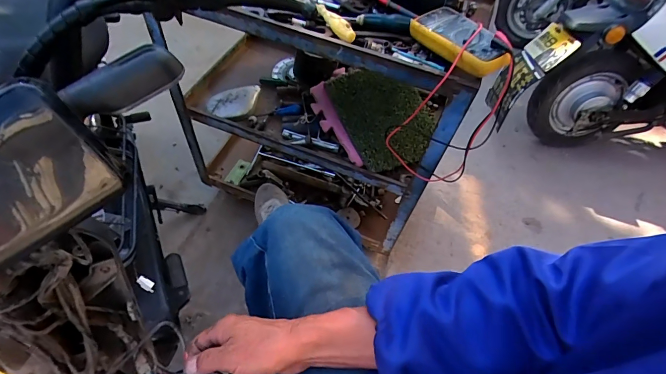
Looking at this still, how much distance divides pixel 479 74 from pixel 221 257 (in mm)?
890

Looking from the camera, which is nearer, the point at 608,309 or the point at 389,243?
the point at 608,309

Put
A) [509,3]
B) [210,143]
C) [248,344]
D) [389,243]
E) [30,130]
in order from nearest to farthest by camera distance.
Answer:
[30,130]
[248,344]
[389,243]
[210,143]
[509,3]

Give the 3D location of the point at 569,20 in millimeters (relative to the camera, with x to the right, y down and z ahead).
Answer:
(772, -543, 1168)

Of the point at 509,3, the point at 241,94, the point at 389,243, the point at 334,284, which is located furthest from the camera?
the point at 509,3

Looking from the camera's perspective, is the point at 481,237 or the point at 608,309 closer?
the point at 608,309

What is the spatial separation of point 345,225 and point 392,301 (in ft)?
0.590

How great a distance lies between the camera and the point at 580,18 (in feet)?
3.821

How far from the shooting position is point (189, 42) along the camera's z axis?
1448 millimetres

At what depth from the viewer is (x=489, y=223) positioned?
4.025ft

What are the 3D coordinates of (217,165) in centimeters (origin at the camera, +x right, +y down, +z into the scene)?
(-37.1, -6.9, 114.5)

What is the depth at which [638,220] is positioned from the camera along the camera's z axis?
1232mm

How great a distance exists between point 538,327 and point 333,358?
0.645 ft

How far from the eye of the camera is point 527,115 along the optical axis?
1.328 meters

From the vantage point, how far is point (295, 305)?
43.2 centimetres

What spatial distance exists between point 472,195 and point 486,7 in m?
0.660

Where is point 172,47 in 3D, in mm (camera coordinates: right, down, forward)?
(-670, -583, 1495)

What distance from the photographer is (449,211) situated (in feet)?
4.093

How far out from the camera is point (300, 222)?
47.8 centimetres

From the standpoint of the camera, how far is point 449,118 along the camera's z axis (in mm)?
630

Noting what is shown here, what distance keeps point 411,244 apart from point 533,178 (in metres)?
0.579

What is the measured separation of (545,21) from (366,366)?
6.400ft

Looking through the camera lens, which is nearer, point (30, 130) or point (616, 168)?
point (30, 130)
